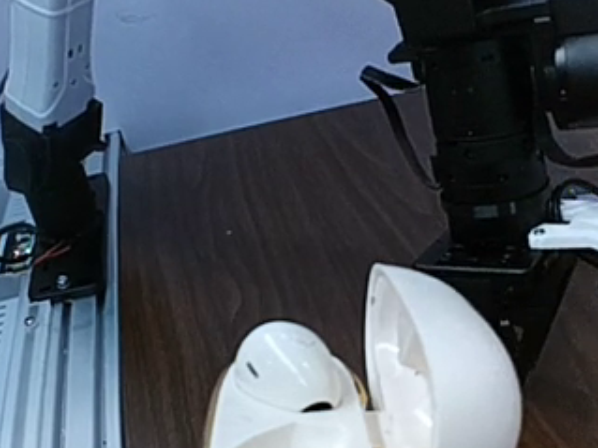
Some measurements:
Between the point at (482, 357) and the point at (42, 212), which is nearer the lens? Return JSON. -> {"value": "point at (482, 357)"}
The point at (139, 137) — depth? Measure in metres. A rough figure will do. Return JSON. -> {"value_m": 0.77}
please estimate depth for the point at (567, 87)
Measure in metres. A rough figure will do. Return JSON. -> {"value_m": 0.26}
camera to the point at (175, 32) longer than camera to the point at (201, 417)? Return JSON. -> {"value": true}
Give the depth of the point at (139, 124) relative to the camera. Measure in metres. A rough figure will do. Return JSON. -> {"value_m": 0.76}
